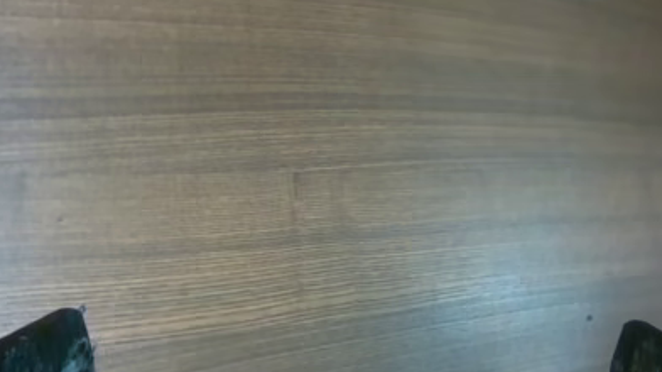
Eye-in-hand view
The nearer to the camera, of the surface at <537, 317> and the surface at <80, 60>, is the surface at <80, 60>.
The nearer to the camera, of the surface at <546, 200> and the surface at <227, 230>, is the surface at <227, 230>.
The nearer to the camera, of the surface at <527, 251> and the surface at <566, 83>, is the surface at <527, 251>.
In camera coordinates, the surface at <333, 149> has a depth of 41 centimetres.
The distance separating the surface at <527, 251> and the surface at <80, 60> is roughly 37 centimetres.
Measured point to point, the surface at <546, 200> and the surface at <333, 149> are 21 centimetres apart.
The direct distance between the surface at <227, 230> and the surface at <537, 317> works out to 26 centimetres.
